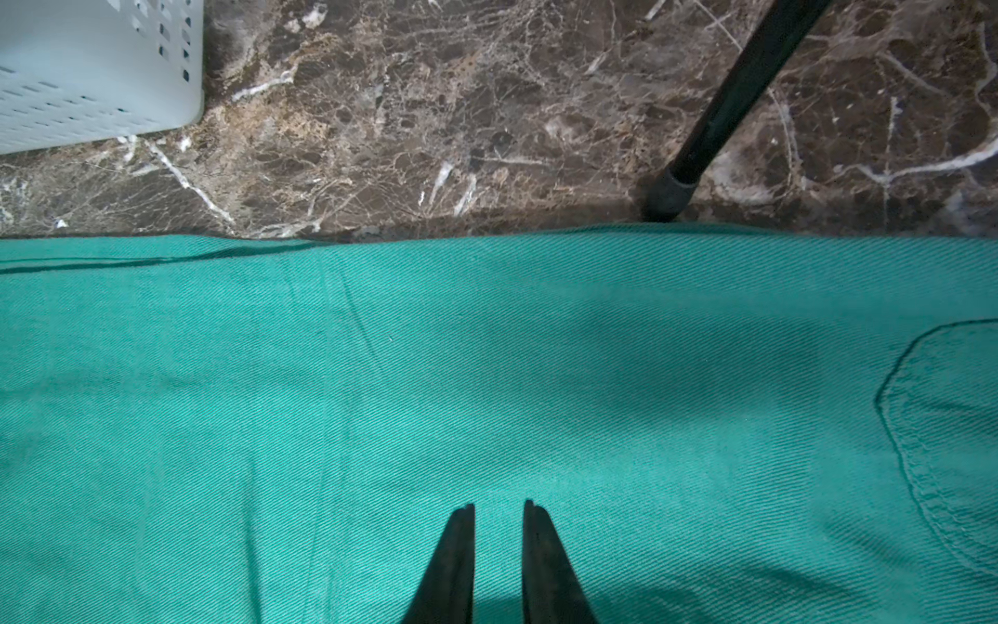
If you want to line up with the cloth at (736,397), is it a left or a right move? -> Right.
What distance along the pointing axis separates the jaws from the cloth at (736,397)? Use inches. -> 2.5 in.
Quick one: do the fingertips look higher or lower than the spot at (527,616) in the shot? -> Higher.
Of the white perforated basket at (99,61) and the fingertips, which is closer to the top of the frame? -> The white perforated basket at (99,61).
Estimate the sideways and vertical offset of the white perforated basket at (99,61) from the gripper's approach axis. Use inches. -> Left 7.1 in and up 4.5 in.
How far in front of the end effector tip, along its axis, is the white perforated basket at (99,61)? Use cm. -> 12.7 cm.
